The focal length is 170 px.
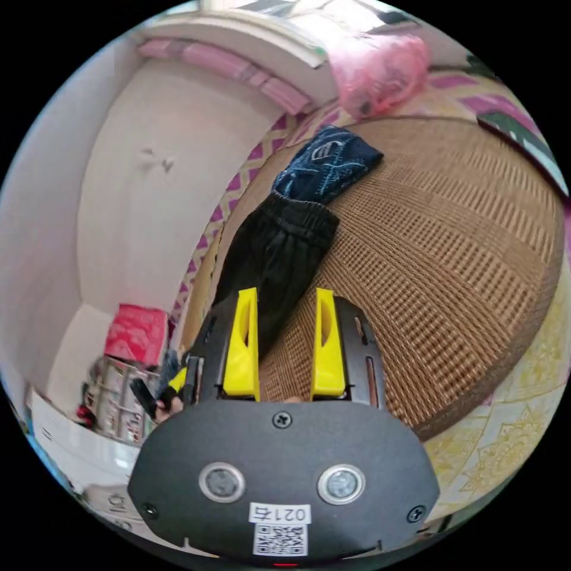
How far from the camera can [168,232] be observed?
1680 mm

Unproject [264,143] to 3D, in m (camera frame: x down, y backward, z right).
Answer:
(-1.481, -1.310, -0.234)

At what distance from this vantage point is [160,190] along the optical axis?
1.367m

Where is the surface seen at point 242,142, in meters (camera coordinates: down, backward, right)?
(-1.500, -1.281, -0.457)

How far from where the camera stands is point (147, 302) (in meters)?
2.202

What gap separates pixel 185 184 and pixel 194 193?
14.4 cm

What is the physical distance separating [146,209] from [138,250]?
59.5cm

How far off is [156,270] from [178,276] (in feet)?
1.168

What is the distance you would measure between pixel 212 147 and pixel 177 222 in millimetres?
927

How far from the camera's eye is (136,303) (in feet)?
7.065

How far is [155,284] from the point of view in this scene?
2049 millimetres

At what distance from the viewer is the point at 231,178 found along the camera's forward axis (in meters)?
1.498

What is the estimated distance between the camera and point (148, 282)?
2011mm

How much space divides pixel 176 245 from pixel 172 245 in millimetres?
67

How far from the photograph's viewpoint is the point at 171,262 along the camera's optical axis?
1.914 metres

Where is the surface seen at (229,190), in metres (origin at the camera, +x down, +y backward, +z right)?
(-1.070, -1.546, -0.618)

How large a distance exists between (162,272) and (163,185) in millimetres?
1150

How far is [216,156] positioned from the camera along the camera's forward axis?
131.8 cm
